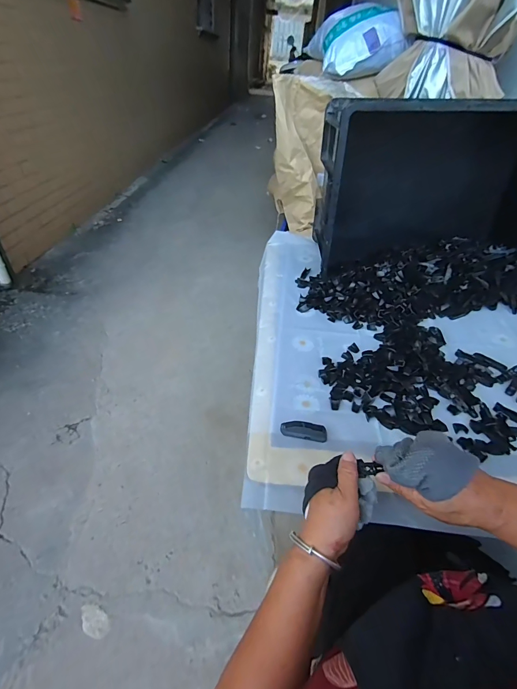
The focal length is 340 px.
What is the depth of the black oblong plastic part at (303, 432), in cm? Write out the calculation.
Opposite edges: (280, 426), (327, 434)
Physical size ~ 8.0 cm
Apparent size = sqrt((327 - 280)**2 + (434 - 426)**2) = 48 px
Depth = focal length * physical size / apparent size = 340 * 8.0 / 48 = 56.7 cm
